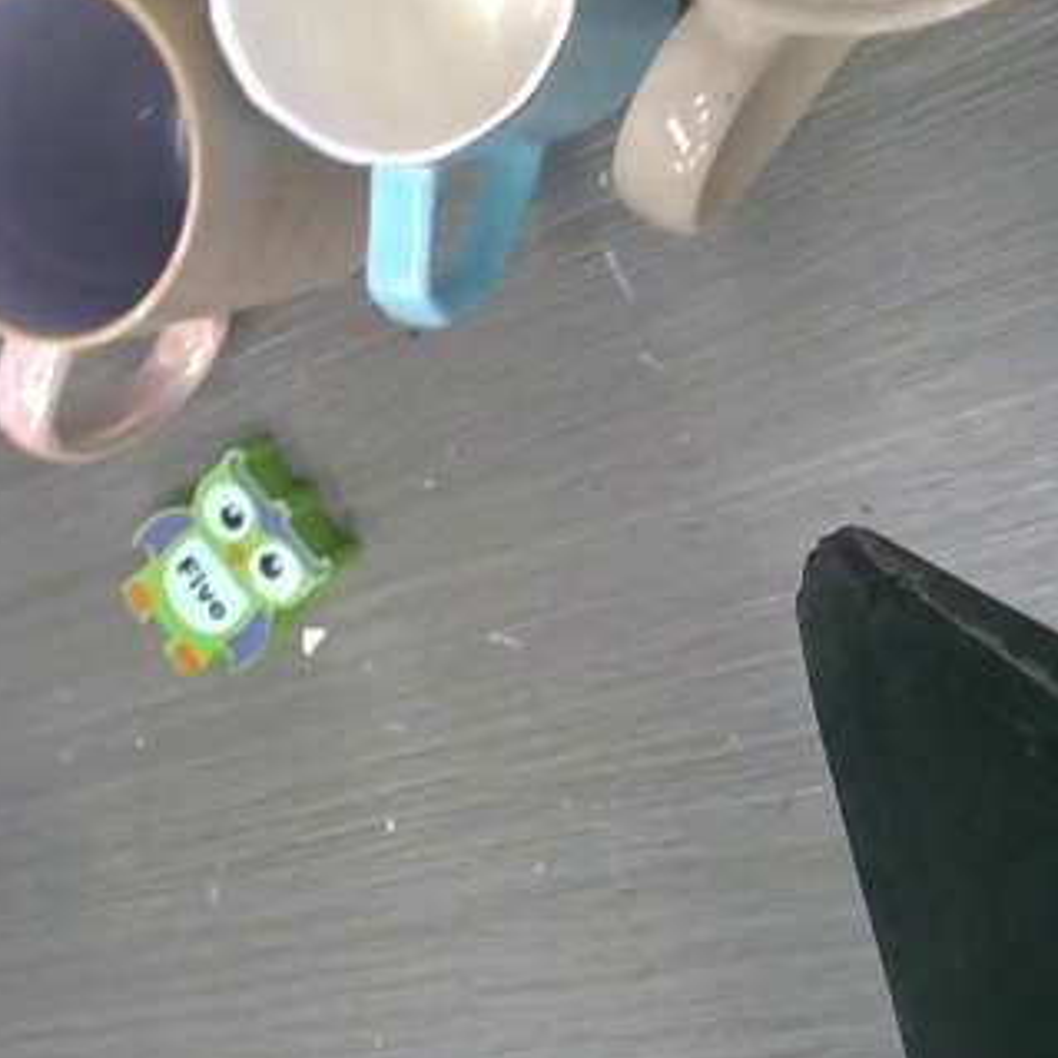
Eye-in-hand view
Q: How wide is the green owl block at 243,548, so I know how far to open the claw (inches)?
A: 1.7 in.
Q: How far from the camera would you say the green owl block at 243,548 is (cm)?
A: 43.5 cm.
